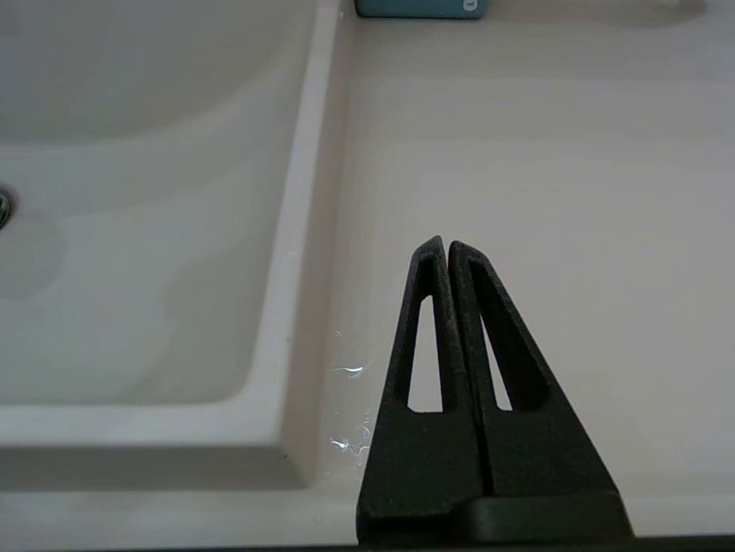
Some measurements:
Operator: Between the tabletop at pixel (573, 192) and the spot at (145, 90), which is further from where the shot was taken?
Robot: spot at (145, 90)
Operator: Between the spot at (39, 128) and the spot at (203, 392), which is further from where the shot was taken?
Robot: spot at (39, 128)
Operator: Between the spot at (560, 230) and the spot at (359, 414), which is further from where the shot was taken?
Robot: spot at (560, 230)
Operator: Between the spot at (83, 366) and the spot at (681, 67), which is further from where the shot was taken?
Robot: spot at (681, 67)
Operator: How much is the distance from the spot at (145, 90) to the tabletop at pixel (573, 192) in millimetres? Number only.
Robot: 349
